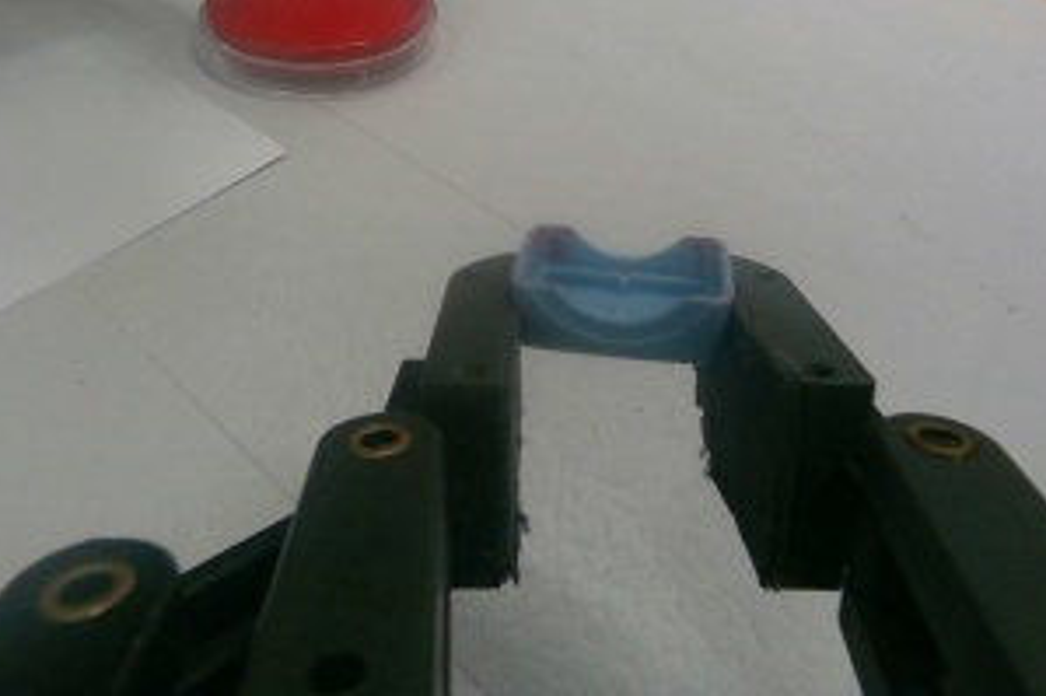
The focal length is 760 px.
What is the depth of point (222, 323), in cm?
17.9
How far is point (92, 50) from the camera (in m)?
0.255
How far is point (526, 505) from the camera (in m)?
0.153
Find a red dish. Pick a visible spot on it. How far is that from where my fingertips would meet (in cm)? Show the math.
Where the fingertips would meet: pixel (604, 319), depth ≈ 11.2 cm
Red dish: pixel (320, 5), depth ≈ 26.4 cm
Ahead = object depth - fingertip depth = 26.4 - 11.2 = 15.2 cm
Right of the fingertips ≈ -8.7 cm
Down from the fingertips ≈ -10.0 cm
Straight-line distance = √(ahead² + right² + down²) = √(15.2² + (-8.7)² + (-10.0)²) = 20.2 cm
